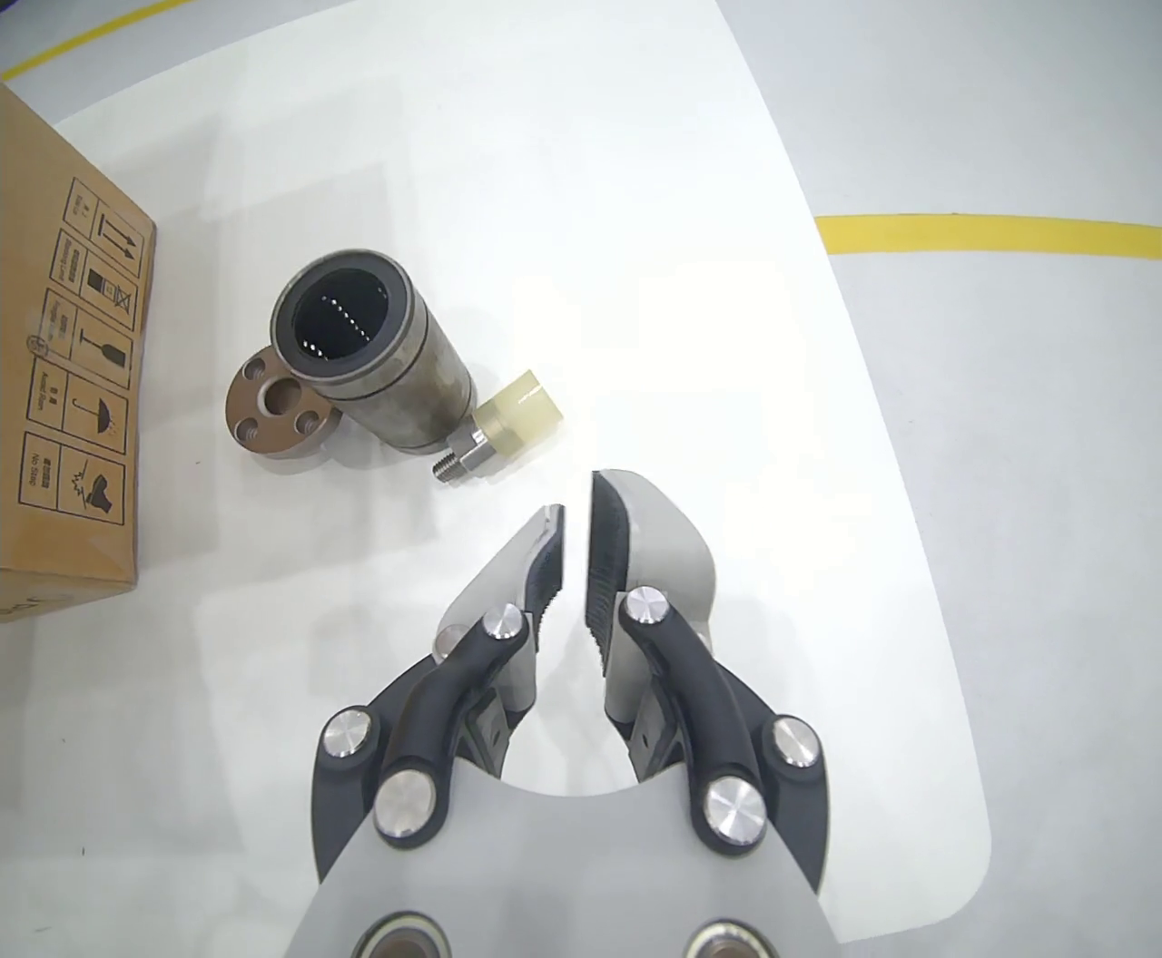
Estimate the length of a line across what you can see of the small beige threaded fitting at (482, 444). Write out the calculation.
Real span ~ 6.2 cm
Endpoints: (437, 478), (548, 396)
Span in the image = sqrt((548 - 437)**2 + (478 - 396)**2) = 138 px
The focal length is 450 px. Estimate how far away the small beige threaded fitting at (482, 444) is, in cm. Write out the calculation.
Distance = focal length * real span / span in the image = 450 * 6.2 / 138 = 20.2 cm
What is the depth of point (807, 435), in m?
0.195
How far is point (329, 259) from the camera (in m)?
0.156
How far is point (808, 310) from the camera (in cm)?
20.8
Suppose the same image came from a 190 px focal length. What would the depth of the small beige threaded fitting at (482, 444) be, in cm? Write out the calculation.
Distance = focal length * real span / span in the image = 190 * 6.2 / 138 = 8.5 cm
